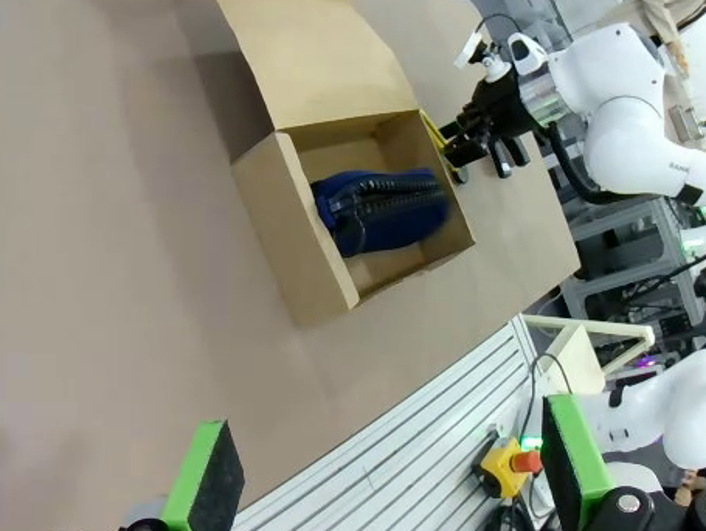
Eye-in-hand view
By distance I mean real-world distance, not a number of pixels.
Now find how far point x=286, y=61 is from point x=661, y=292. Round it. Roughly 246 centimetres in a straight line.
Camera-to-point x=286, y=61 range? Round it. Roughly 54 centimetres.
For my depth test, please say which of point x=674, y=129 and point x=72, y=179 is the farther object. Point x=674, y=129 is the farther one.
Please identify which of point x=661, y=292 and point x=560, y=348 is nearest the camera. The nearer one is point x=560, y=348.
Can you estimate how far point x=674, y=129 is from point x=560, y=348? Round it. Best guess: 158 centimetres.
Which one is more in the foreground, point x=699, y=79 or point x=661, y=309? The nearer one is point x=661, y=309.
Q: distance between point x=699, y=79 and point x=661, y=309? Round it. 169 centimetres or so.
